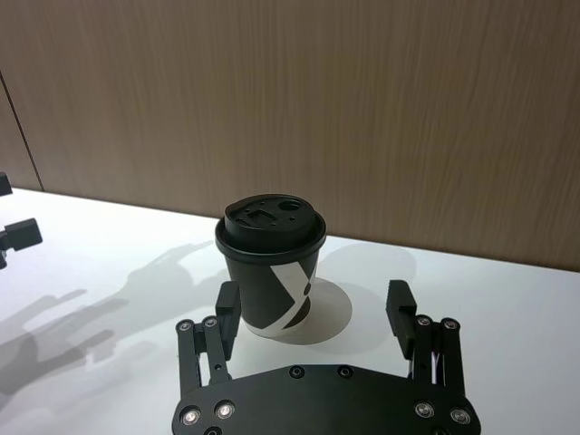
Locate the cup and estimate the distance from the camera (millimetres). x=269, y=272, 264 millimetres
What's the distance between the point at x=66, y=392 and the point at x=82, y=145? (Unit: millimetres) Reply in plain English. About 379 millimetres, straight-line.
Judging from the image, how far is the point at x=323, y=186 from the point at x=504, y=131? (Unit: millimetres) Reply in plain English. That's roughly 198 millimetres.
